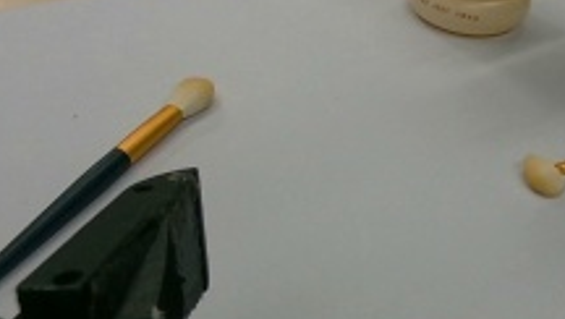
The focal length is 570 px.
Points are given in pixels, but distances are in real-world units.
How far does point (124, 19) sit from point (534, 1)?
13.93 inches

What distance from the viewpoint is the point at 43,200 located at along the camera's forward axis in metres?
0.31

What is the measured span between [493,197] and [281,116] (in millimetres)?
138

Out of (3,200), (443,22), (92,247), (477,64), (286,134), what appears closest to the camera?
(92,247)

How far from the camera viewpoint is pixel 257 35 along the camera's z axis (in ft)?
1.44

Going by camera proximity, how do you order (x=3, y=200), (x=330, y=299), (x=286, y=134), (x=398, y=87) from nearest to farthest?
(x=330, y=299), (x=3, y=200), (x=286, y=134), (x=398, y=87)

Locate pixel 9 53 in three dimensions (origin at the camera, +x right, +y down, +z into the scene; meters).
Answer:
(-0.181, -0.071, 0.415)

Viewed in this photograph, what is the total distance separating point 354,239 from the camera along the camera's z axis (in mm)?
281

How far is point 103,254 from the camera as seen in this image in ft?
0.25

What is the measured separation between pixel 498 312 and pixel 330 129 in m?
0.15

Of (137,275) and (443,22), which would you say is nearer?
(137,275)

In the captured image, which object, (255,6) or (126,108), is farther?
(255,6)

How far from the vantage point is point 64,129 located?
35.1cm

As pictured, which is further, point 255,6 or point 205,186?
point 255,6

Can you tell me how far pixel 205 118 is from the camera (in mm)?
357

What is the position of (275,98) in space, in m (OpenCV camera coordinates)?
(-0.003, -0.040, 0.375)

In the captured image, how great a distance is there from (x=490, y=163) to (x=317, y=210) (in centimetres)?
11.0

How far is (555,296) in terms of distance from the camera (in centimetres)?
24.9

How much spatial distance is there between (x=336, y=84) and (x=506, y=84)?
4.81 inches

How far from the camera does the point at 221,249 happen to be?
27.7cm

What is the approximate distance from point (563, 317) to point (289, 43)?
275mm

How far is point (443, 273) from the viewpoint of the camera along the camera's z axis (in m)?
0.26

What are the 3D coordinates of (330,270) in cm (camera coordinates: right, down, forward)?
(2.4, 5.2, 26.6)
